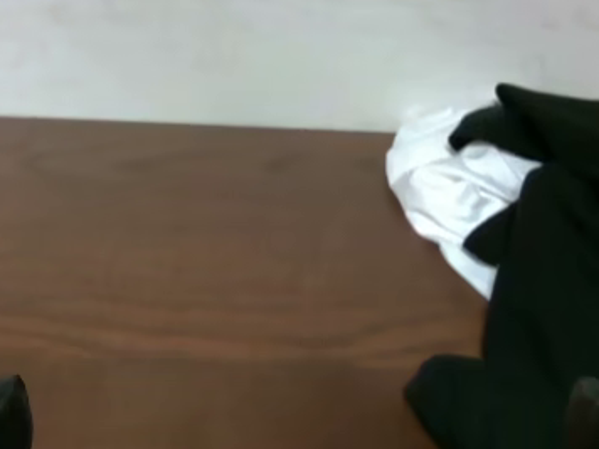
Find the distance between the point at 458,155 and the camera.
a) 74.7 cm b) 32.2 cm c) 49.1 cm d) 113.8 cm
c)
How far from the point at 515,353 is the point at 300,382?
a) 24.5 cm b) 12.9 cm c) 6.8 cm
b)
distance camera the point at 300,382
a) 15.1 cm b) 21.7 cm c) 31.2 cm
c)
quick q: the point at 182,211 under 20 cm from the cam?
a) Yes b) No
b)
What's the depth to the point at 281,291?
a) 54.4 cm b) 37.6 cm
b)
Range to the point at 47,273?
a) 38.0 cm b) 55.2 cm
a)
